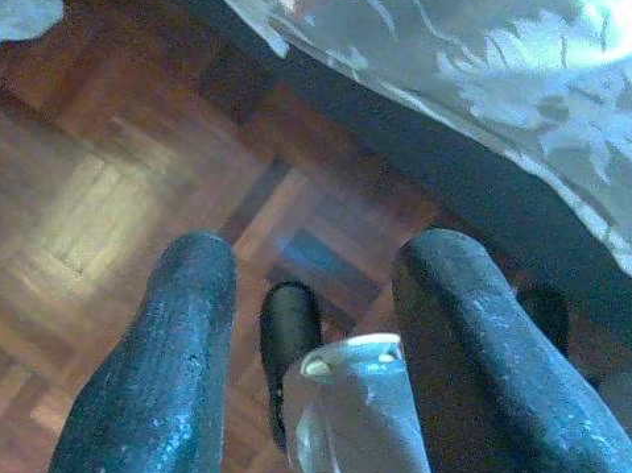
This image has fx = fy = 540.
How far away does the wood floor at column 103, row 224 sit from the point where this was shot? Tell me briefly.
The wood floor at column 103, row 224 sits about 0.621 meters away.

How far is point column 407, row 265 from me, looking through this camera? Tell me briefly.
I'd estimate 0.099 meters.

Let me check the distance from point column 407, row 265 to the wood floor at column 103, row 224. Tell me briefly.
My estimate is 0.589 meters.

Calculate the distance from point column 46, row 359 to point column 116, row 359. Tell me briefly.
Straight line: 0.640 meters.

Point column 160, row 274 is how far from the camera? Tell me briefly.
Depth: 0.083 meters.

